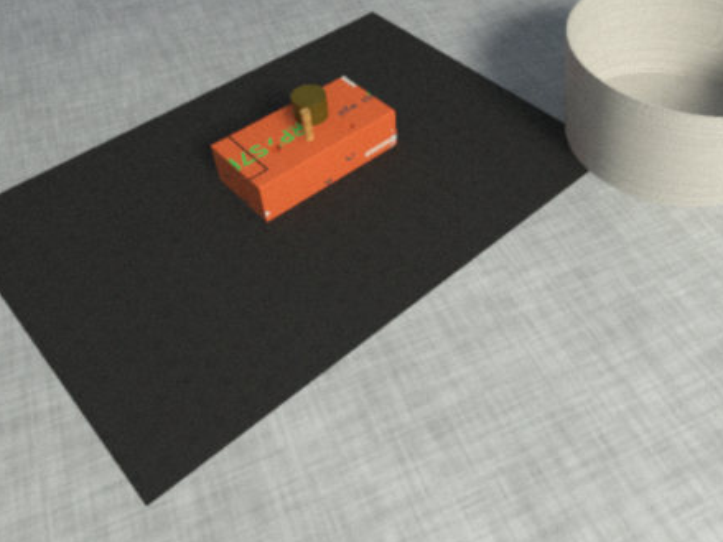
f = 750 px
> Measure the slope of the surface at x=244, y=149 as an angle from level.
0 degrees
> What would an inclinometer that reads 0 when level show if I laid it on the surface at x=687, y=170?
83 degrees
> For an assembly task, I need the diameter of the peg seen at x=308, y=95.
26 millimeters
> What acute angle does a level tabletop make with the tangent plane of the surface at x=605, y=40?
83 degrees
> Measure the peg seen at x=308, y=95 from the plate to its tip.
19 millimeters
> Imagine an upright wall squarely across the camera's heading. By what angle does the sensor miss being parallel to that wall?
50 degrees
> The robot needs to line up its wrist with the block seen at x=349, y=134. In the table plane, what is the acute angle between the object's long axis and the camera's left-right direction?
40 degrees
